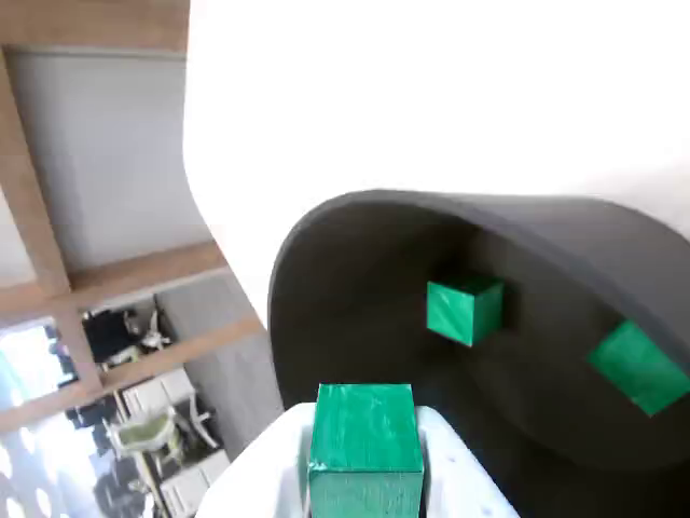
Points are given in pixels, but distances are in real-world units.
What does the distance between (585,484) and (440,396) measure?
0.060m

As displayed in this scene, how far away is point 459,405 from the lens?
17.2 cm

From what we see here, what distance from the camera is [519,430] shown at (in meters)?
0.161

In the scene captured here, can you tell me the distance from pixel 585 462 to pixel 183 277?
628 millimetres

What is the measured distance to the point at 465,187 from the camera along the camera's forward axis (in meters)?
0.147

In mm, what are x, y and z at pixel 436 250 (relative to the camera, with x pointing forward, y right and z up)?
(153, 50, 13)

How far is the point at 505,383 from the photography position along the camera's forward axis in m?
0.163

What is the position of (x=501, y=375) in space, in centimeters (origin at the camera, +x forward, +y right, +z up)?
(16.3, 8.1, -4.0)

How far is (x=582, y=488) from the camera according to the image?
138 mm

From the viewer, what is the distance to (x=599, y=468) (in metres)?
0.139

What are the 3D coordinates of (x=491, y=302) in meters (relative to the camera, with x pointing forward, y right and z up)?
(0.148, 0.069, -0.008)

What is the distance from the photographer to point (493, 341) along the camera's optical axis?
16.2 centimetres

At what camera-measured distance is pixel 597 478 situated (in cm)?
13.7

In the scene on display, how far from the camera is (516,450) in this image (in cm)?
15.8

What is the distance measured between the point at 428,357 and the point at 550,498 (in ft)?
0.223
